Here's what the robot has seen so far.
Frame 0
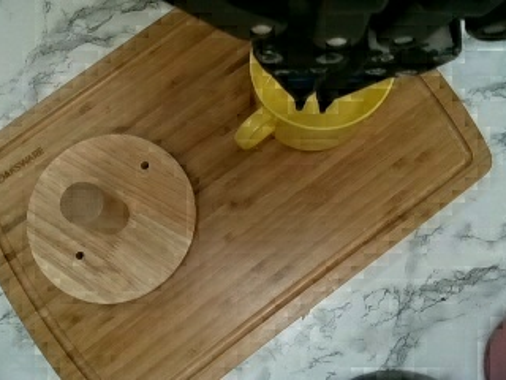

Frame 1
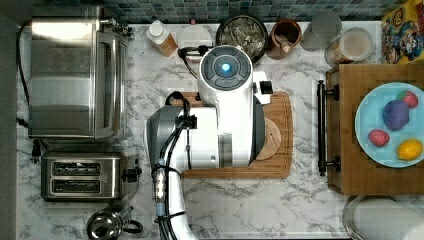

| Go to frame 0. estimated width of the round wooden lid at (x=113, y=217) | 5.5 inches |
